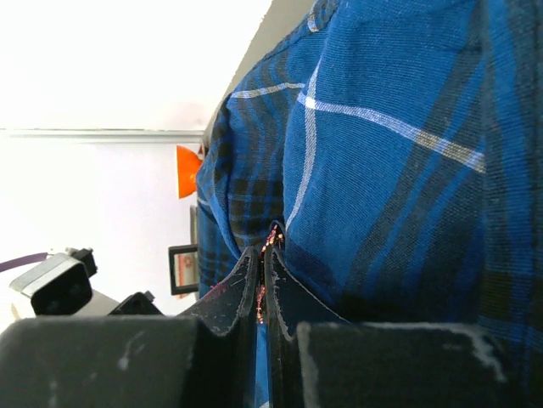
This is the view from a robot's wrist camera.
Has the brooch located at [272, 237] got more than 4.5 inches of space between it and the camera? Yes.
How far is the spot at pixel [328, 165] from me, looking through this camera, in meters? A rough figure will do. The spot at pixel [328, 165] sits about 0.09 meters away.
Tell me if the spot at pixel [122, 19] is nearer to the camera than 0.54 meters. Yes.
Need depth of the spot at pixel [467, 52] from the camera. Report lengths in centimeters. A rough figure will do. The camera is 6 centimeters from the spot at pixel [467, 52].
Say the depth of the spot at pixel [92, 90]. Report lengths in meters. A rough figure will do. About 0.52 meters.
